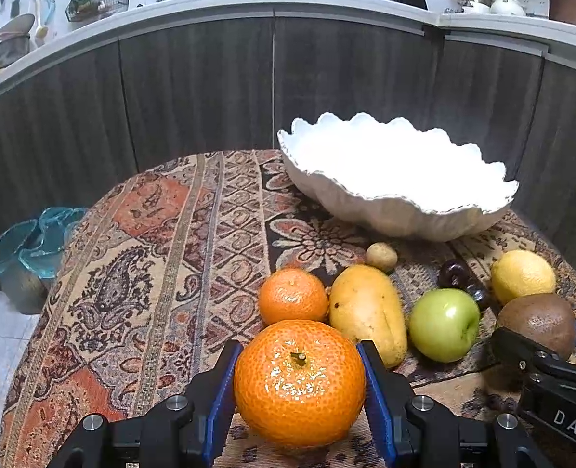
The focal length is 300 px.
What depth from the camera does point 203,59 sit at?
24.77 inches

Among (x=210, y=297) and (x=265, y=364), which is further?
(x=210, y=297)

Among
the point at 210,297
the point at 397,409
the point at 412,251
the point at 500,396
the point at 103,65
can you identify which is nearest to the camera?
the point at 397,409

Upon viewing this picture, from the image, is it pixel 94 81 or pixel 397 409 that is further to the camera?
pixel 94 81

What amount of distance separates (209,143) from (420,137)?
21.84 inches

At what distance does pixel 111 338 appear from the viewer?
0.177m

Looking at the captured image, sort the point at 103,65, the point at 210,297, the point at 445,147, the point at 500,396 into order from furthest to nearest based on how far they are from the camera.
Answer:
the point at 103,65, the point at 445,147, the point at 210,297, the point at 500,396

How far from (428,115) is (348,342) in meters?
0.850

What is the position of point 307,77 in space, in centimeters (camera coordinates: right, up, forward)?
(4.7, 40.5, 68.5)

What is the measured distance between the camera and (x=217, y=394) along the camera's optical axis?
0.254ft

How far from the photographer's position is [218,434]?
0.066m

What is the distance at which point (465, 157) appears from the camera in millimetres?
357

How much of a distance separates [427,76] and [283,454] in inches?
35.01

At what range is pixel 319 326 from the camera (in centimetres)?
10.1

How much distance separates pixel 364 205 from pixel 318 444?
0.186 m

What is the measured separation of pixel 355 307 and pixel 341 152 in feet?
0.966

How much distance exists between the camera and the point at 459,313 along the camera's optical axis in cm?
15.0

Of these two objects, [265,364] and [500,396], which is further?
[500,396]

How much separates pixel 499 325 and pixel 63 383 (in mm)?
295

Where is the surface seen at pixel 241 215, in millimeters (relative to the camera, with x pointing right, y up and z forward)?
(-49, 20, 308)

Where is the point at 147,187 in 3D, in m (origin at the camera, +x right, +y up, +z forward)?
(-0.189, 0.068, 0.368)

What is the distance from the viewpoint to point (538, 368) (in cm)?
9.3

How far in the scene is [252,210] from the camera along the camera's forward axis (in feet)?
1.040
